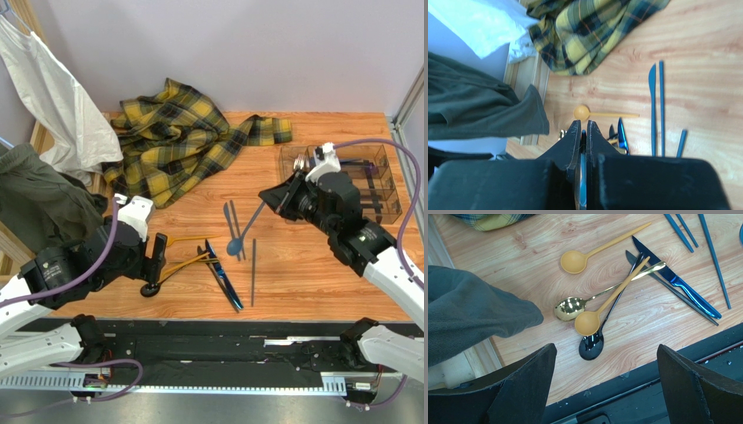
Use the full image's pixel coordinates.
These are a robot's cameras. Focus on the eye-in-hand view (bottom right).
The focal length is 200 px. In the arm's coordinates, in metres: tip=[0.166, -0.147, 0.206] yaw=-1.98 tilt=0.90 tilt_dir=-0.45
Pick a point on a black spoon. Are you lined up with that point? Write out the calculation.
Black spoon: at (592, 345)
Where the gripper would land if it went straight down: (602, 338)
Error right in the picture ≈ -0.017 m
Error up in the picture ≈ -0.012 m
Picture right, in the arm's axes = (cos(yaw), sin(yaw)) = (cos(-1.98), sin(-1.98)) = (-0.398, -0.917)
Picture up, in the arm's axes = (-sin(yaw), cos(yaw)) = (0.917, -0.398)
Move = error right * picture right + error up * picture up = -0.017 * (-0.398, -0.917) + (-0.012) * (0.917, -0.398) = (-0.004, 0.020) m
New position = tip + move = (0.166, -0.147) + (-0.004, 0.020) = (0.162, -0.127) m
Length of the move = sqrt((-0.004)^2 + 0.020^2) = 0.02040 m
Lined up (within 0.02 m)? 0.02040 >= 0.02, so no
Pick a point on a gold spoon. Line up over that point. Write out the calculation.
Gold spoon: at (568, 308)
Where the gripper would land if it went straight down: (602, 338)
Error right in the picture ≈ -0.055 m
Error up in the picture ≈ 0.049 m
Picture right, in the arm's axes = (cos(yaw), sin(yaw)) = (cos(-1.98), sin(-1.98)) = (-0.398, -0.917)
Picture up, in the arm's axes = (-sin(yaw), cos(yaw)) = (0.917, -0.398)
Move = error right * picture right + error up * picture up = -0.055 * (-0.398, -0.917) + 0.049 * (0.917, -0.398) = (0.067, 0.031) m
New position = tip + move = (0.166, -0.147) + (0.067, 0.031) = (0.233, -0.116) m
Length of the move = sqrt(0.067^2 + 0.031^2) = 0.074 m
Already lined up (within 0.02 m)? 0.074 >= 0.02, so no
